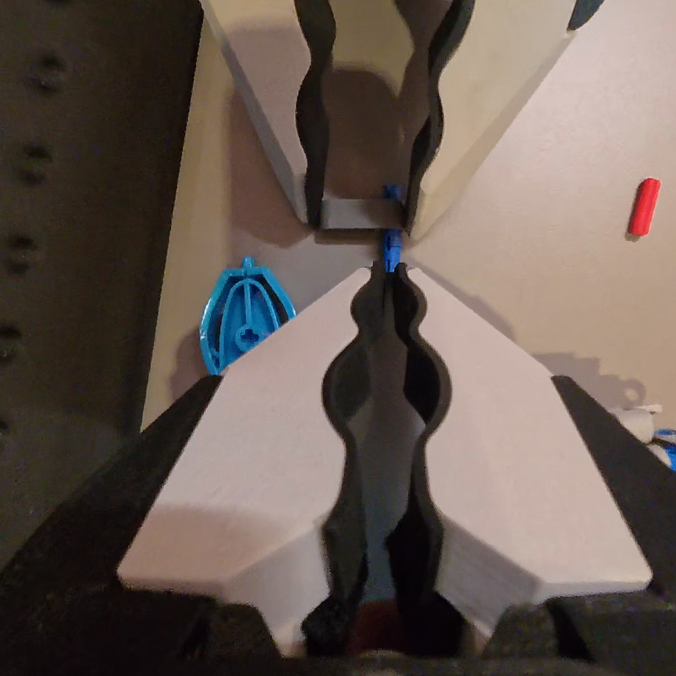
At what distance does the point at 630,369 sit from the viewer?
151mm

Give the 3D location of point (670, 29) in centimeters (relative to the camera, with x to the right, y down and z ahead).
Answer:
(9.6, -8.8, 14.8)

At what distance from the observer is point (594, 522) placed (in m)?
0.07

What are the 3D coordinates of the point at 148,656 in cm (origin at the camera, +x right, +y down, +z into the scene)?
(-1.9, 3.2, 5.9)

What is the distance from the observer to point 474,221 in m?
0.15

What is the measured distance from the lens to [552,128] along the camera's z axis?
15.1 centimetres

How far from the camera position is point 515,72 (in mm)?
103

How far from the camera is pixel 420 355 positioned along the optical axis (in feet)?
0.33

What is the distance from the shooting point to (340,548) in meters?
0.07

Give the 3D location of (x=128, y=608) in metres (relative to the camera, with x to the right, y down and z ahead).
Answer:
(-0.022, 0.029, 0.064)

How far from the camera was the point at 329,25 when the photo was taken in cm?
11.6

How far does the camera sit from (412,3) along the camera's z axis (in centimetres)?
15.2
